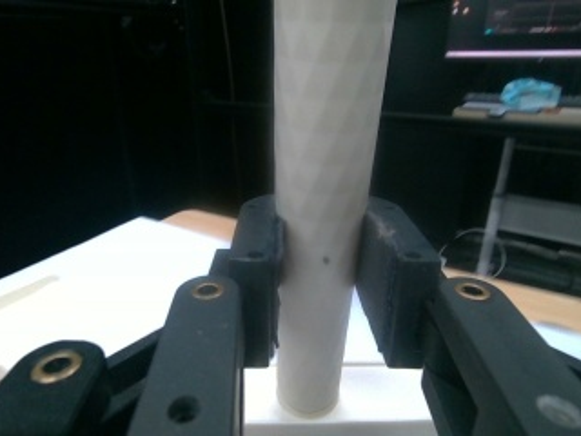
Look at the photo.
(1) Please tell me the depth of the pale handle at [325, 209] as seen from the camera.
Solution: Looks like 3.5 inches.
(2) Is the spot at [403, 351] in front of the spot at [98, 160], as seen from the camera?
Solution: yes
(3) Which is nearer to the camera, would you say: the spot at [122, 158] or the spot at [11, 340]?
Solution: It looks like the spot at [11, 340] is nearer.
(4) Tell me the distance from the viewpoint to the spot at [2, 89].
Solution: That's 38.2 inches.
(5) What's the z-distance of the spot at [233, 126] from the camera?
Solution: About 57.6 inches from the camera.
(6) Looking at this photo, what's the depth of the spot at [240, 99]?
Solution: 57.3 inches, roughly.
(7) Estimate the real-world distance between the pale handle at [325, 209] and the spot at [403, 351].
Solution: Roughly 1.3 inches in a straight line.
